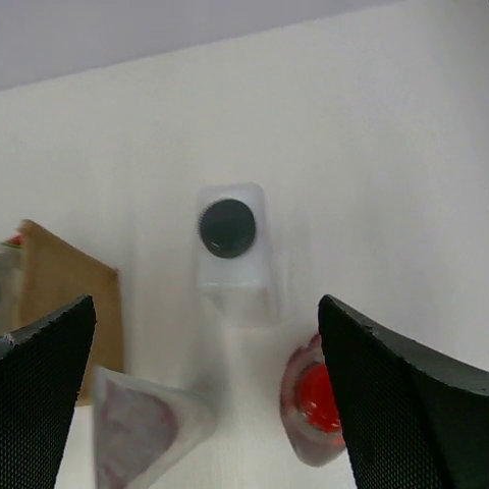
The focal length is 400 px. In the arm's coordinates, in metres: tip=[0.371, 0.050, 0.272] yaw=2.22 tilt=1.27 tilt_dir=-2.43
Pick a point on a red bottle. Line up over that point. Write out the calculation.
Red bottle: at (309, 410)
Where the gripper would land: (260, 370)
Error right in the picture ≈ 0.037 m
Error up in the picture ≈ -0.038 m
Picture right, in the arm's axes = (cos(yaw), sin(yaw)) = (cos(2.22), sin(2.22)) = (-0.605, 0.797)
Picture up, in the arm's axes = (-sin(yaw), cos(yaw)) = (-0.797, -0.605)
Move = error right × picture right + error up × picture up = 0.037 × (-0.605, 0.797) + (-0.038) × (-0.797, -0.605) = (0.008, 0.052) m
New position = tip + move = (0.371, 0.050) + (0.008, 0.052) = (0.379, 0.102) m
Length of the move = √(0.008² + 0.052²) = 0.053 m
Lined up to begin with (within 0.02 m)? 0.053 ≥ 0.02, so no
